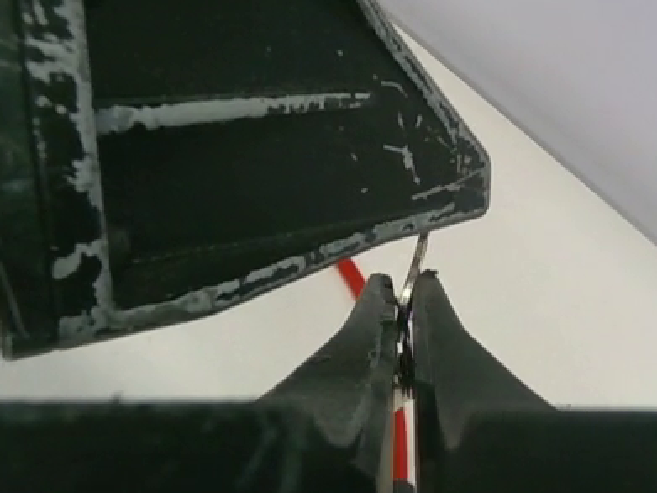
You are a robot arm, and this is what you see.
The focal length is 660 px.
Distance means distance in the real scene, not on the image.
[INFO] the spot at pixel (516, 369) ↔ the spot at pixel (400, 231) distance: 38.1 cm
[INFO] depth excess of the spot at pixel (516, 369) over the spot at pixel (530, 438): 43.0 cm
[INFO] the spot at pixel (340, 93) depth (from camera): 10.3 cm
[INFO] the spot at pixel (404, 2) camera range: 72.7 cm
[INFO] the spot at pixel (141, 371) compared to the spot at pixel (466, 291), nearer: the spot at pixel (141, 371)
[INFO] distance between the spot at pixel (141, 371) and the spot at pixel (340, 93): 33.3 cm
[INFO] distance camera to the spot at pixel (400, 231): 11.4 cm
